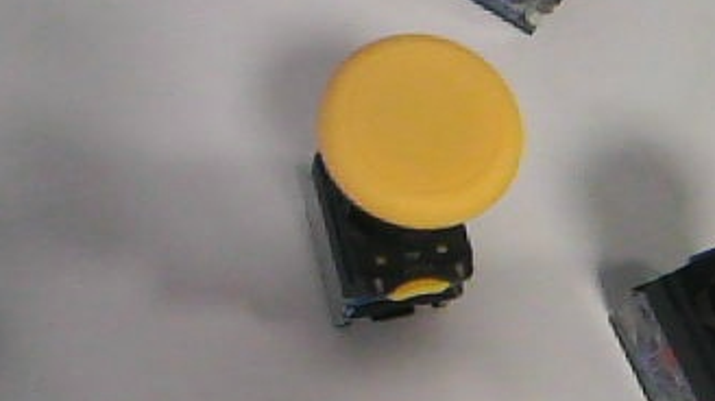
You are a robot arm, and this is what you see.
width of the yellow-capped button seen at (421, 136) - 4cm
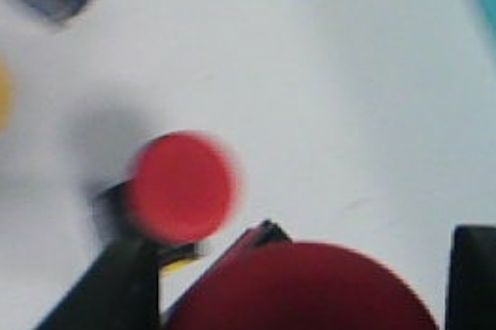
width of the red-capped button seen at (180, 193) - 4cm
